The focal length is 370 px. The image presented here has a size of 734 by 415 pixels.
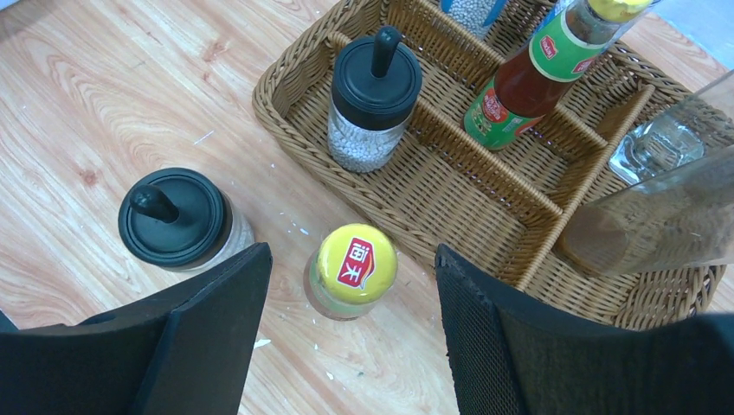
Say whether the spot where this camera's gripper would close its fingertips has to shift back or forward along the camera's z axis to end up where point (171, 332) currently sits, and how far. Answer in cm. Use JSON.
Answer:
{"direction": "back", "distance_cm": 7.3}

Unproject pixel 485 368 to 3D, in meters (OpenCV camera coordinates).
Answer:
(0.027, 0.037, 0.083)

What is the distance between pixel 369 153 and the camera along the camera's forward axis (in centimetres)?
30.5

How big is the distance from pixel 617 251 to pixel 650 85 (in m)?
0.18

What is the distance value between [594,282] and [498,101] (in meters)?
0.20

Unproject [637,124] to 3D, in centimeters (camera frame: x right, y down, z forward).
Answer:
(28.7, -8.4, 38.5)

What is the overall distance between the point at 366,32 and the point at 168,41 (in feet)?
0.66

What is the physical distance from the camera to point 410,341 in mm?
326

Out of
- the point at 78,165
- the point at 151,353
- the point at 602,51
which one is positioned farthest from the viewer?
the point at 78,165

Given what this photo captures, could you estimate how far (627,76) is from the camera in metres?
0.37

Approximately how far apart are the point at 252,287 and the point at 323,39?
266 millimetres

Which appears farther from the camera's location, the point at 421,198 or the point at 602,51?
the point at 421,198

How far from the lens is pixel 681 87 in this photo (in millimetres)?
353

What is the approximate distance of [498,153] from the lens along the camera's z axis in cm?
37.6

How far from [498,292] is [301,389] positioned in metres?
0.27

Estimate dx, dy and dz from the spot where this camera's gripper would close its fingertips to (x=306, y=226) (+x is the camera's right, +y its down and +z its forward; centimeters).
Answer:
(-4.6, 0.1, 19.3)

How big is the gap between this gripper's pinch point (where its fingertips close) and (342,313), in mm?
37

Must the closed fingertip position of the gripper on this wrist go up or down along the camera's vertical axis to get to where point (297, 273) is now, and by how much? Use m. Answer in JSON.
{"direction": "down", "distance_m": 0.041}

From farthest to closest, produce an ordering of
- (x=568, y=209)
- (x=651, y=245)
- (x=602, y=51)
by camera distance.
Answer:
(x=568, y=209) > (x=651, y=245) > (x=602, y=51)

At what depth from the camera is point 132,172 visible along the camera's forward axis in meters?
0.34

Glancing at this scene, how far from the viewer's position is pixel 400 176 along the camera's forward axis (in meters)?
0.36

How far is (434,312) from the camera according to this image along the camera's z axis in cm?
33.5

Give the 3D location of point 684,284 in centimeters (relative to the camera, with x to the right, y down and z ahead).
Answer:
(27.2, 6.7, 31.2)

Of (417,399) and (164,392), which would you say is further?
(417,399)

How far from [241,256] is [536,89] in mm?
235

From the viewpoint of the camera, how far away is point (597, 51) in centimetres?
22.7
